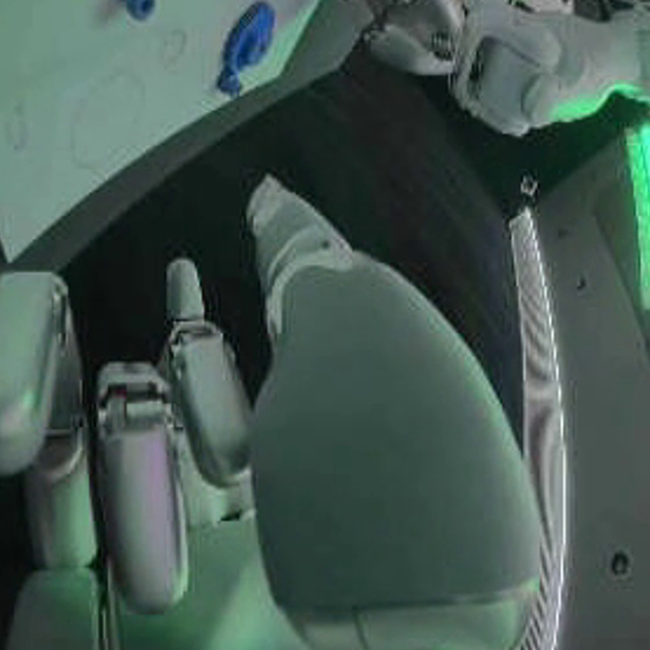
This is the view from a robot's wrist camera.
Input: Work out how far point [17, 170] is from the camera's viewpoint. [centimetres] Just the number.
Output: 10.9
Input: Point [12, 118] nearer to the lens than point [85, 137]? (yes/no)
Output: Yes.
Input: Which of these two is further from the camera: point [151, 1], point [102, 73]?
Output: point [102, 73]
Input: Estimate the distance between the camera and point [22, 144]. [centimetres] Just the number.
Output: 10.2
